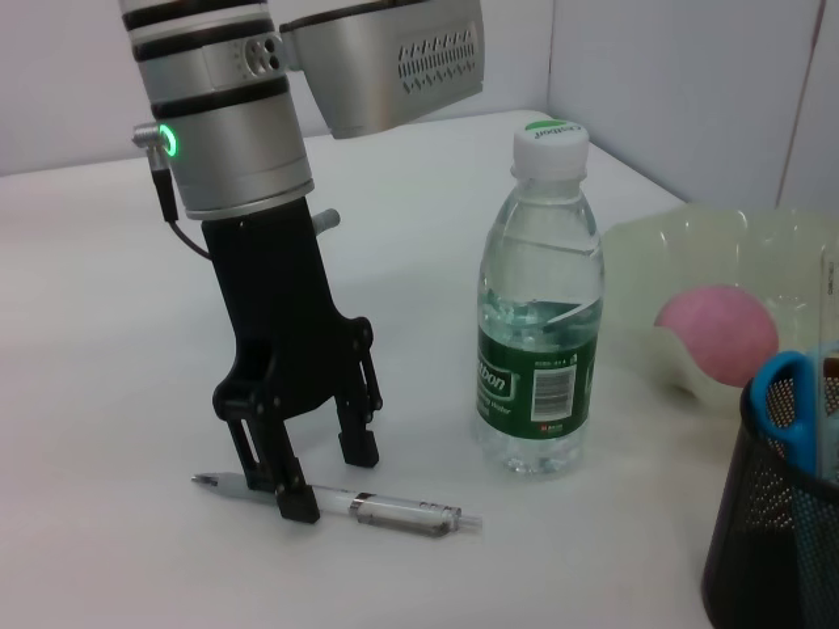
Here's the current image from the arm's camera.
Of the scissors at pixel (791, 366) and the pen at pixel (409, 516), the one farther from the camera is the pen.
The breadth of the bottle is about 0.056 meters.
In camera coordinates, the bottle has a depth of 0.357 meters.
